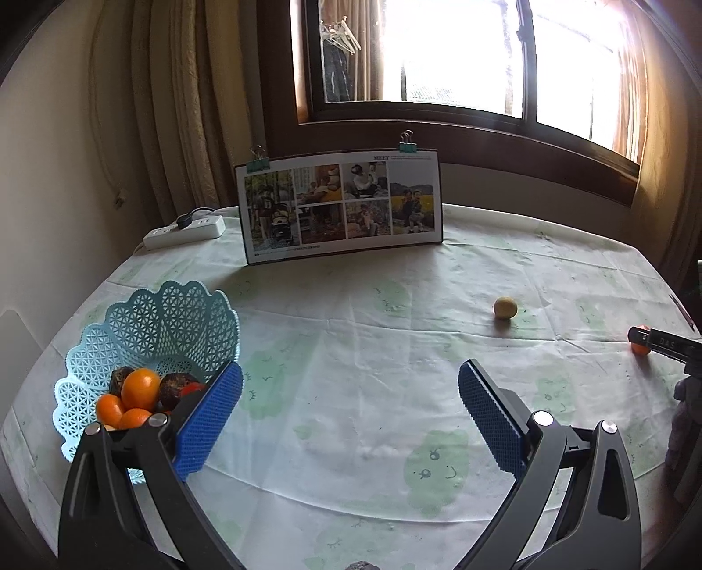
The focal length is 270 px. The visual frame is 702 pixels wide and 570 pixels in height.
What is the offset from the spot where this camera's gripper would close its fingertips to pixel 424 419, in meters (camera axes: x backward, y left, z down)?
(-0.049, -0.057, 0.064)

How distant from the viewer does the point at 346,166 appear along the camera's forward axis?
0.341 meters

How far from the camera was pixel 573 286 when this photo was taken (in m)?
0.290

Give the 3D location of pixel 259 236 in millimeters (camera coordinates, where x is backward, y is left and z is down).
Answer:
(-357, 123, -72)

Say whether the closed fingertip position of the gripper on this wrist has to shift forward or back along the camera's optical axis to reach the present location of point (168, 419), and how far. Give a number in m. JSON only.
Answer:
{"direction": "back", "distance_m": 0.068}

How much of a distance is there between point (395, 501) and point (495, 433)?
0.111 m

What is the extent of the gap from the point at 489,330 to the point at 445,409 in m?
0.108

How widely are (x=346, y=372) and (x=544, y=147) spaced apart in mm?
808

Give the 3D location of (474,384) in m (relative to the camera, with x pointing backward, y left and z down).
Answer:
(-0.089, -0.048, 0.036)

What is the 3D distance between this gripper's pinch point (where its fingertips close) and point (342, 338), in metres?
0.123

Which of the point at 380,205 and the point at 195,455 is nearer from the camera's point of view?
the point at 195,455

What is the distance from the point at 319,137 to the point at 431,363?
2.346ft

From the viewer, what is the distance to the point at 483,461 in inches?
5.69

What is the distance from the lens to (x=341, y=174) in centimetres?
34.4

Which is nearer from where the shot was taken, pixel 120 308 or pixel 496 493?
pixel 496 493

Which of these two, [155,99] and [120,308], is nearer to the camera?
[120,308]

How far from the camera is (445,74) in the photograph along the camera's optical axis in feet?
2.090

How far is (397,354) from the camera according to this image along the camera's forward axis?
9.19 inches

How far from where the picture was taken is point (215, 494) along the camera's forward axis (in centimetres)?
13.0

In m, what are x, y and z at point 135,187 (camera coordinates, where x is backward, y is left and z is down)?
(-0.614, 0.679, -0.323)

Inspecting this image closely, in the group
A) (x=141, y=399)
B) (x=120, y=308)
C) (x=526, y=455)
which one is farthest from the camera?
(x=120, y=308)

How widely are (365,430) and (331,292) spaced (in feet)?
0.556

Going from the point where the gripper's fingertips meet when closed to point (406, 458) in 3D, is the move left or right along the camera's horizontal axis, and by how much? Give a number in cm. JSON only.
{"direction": "right", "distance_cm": 4.0}

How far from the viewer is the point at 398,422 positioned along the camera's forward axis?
18.1cm

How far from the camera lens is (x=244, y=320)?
27.6 cm

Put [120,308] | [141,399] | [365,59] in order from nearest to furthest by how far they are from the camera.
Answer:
[141,399] → [120,308] → [365,59]

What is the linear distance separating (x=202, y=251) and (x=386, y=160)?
333 mm
